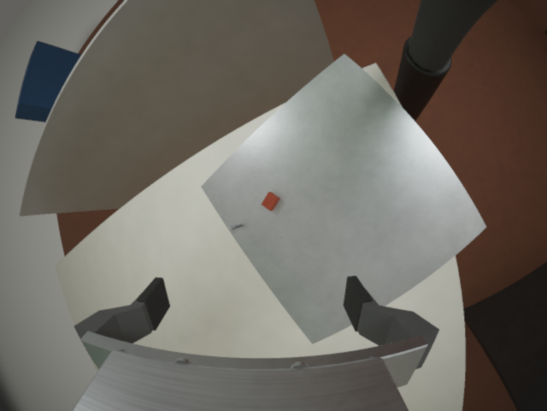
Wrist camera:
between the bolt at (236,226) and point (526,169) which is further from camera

point (526,169)

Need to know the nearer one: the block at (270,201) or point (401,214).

point (401,214)

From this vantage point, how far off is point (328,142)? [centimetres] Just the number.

36.7

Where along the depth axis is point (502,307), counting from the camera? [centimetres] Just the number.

73.6

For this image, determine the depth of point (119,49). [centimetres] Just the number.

41.3

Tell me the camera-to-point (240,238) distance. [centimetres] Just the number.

43.6

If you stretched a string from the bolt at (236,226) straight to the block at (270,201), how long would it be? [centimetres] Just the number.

8.6

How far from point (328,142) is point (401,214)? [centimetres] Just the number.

16.6

